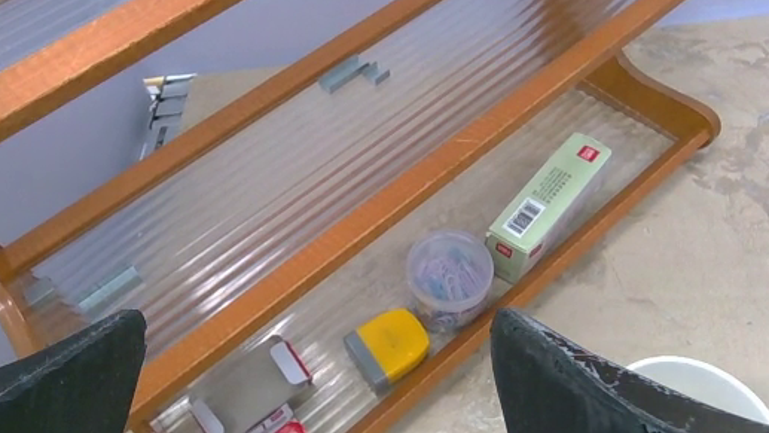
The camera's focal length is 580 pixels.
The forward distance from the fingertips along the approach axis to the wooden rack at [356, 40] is 276 mm.
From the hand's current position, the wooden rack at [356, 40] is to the right.
